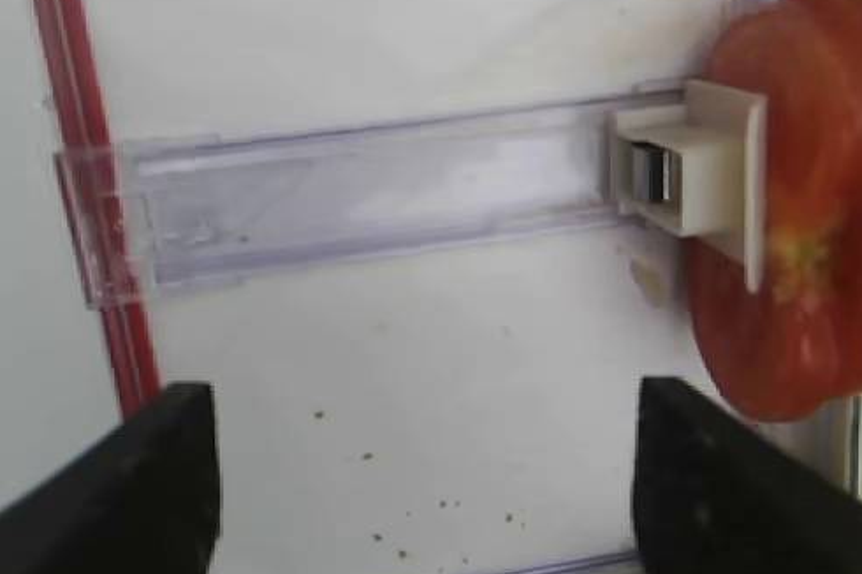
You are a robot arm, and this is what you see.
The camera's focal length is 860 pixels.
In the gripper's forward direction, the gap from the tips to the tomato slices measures 6.0 cm.
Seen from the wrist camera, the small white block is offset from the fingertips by 5.8 cm right.
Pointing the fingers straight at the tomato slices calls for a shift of 7.8 cm right and 1.5 cm up.
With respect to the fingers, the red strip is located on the left.
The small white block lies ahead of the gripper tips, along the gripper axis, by 7.0 cm.
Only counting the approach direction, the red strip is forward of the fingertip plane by 9.8 cm.
